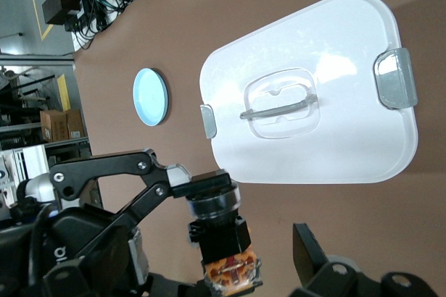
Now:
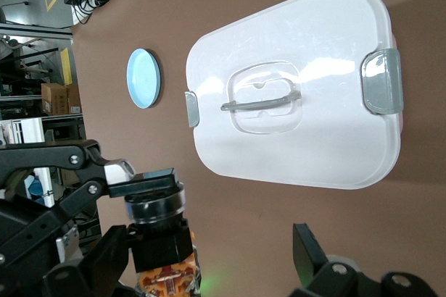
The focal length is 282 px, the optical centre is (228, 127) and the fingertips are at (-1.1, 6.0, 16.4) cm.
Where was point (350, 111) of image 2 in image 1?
[367, 108]
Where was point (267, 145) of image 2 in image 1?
[287, 149]
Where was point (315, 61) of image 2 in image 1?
[328, 66]
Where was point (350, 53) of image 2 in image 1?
[362, 55]
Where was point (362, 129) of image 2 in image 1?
[380, 124]
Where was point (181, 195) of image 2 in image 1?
[236, 192]
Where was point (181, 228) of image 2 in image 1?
[237, 223]
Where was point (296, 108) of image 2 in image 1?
[313, 110]
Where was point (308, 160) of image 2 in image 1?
[328, 159]
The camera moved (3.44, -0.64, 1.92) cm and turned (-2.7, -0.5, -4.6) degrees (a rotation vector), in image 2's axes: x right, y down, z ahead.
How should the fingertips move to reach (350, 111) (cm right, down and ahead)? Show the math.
Match in image 1: (367, 108)
Lens distortion: small
Corrected for the turn = (367, 108) rotated by (2.7, 0.5, 4.6) degrees = (372, 106)
Shift in x = 372 - 350 = 22 px
Pixels from centre = 372 - 228 = 144 px
Depth = (focal length * move right - pixels from centre * move ahead) / shift = (282 * 3.44 - 144 * 1.92) / 22 = (970.08 - 276.48) / 22 = 693.6 / 22 = 31.5 cm
Right of the camera = (x - centre x) * depth / focal length = (350 - 228) * 31.5 / 282 = 13.6 cm
Down from the camera = (y - centre y) * depth / focal length = (111 - 127) * 31.5 / 282 = -1.8 cm
Offset = (right, down, depth) - fingertips = (13.6, -1.8, 31.5) - (-1.1, 6.0, 16.4) = (14.7, -7.8, 15.1) cm
Would the fingertips close on that exact spot? no
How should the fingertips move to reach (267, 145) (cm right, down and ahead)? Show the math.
Match in image 1: (287, 149)
Lens distortion: small
Corrected for the turn = (287, 149) rotated by (2.7, 0.5, 4.6) degrees = (288, 140)
Shift in x = 288 - 267 = 21 px
Pixels from centre = 288 - 228 = 60 px
Depth = (focal length * move right - pixels from centre * move ahead) / shift = (282 * 3.44 - 60 * 1.92) / 21 = (970.08 - 115.2) / 21 = 854.88 / 21 = 40.7 cm
Right of the camera = (x - centre x) * depth / focal length = (267 - 228) * 40.7 / 282 = 5.6 cm
Down from the camera = (y - centre y) * depth / focal length = (145 - 127) * 40.7 / 282 = 2.6 cm
Offset = (right, down, depth) - fingertips = (5.6, 2.6, 40.7) - (-1.1, 6.0, 16.4) = (6.7, -3.4, 24.3) cm
Would the fingertips close on that exact spot? no
